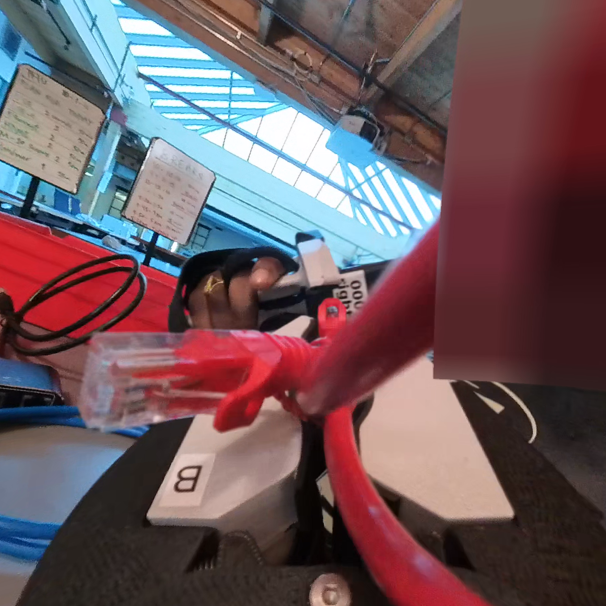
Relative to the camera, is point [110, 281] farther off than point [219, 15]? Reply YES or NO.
NO
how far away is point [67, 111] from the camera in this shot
4.6ft
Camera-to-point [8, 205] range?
11.7ft
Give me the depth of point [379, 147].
12.7ft
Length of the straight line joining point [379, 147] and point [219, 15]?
6.6ft
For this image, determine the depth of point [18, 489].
0.6ft
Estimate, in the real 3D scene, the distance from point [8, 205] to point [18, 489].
13.9ft
